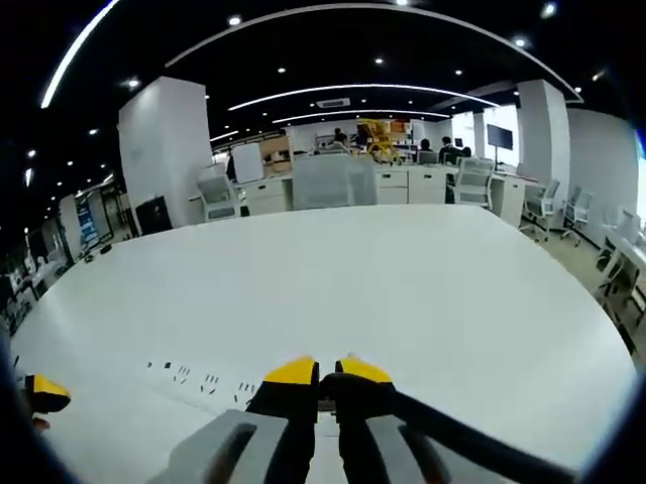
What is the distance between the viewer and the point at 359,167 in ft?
3.412

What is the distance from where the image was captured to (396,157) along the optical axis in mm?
2095

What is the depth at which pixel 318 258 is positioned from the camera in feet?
1.236

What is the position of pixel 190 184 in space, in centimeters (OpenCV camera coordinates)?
(-174.2, -93.4, 221.9)

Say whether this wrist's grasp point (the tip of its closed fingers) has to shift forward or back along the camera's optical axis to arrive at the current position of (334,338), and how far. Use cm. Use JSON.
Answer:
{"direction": "forward", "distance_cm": 8.6}

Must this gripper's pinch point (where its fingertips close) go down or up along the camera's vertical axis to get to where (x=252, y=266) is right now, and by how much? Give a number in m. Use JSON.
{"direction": "up", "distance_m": 0.037}

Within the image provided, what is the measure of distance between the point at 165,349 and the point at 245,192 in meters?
1.975

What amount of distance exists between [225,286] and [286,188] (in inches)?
72.07

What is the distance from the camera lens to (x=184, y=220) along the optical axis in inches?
85.03

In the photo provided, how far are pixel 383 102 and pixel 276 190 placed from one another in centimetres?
476.8

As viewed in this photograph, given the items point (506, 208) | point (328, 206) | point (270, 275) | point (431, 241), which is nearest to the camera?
point (270, 275)

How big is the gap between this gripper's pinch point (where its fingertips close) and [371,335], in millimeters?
95

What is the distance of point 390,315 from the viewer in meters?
0.234

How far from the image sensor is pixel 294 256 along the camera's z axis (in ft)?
1.300

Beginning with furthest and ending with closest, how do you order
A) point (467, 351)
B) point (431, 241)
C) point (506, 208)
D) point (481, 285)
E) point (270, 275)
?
point (506, 208)
point (431, 241)
point (270, 275)
point (481, 285)
point (467, 351)

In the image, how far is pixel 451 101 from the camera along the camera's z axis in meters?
3.825

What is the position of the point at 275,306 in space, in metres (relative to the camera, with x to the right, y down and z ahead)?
(-0.068, 0.065, 0.271)

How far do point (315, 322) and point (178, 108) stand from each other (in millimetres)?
3066

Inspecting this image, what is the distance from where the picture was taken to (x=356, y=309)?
25.1 centimetres

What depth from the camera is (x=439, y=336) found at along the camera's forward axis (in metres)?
0.192

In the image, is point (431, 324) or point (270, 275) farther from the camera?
point (270, 275)

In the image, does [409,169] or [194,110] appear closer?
[409,169]

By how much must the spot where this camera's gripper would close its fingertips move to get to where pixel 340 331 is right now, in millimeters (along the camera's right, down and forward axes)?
(4, 26, 95)

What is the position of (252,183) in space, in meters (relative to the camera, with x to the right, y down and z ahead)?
(-0.707, -0.712, 1.888)

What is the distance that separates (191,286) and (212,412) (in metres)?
0.258

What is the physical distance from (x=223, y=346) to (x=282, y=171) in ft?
8.044

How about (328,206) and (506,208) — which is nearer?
(328,206)
